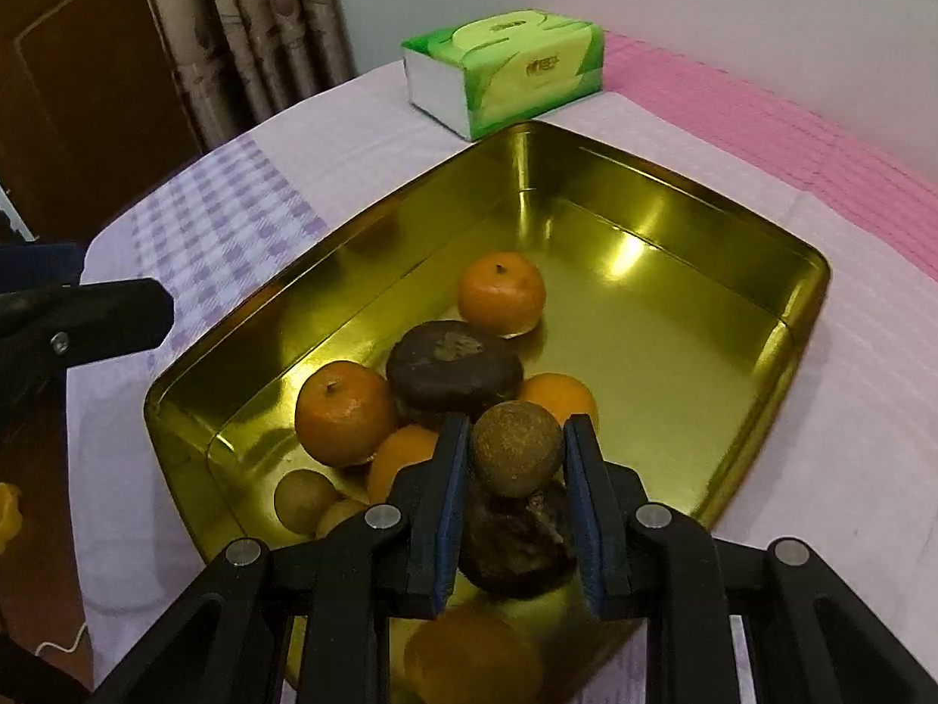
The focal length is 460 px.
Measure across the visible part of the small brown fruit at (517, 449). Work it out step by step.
True size ≈ 2.6 cm
Edges: (517, 400), (517, 498)
Apparent size = 498 − 400 = 98 px
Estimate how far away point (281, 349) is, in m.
0.195
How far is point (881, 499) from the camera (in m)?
0.147
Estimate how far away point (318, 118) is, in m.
0.377
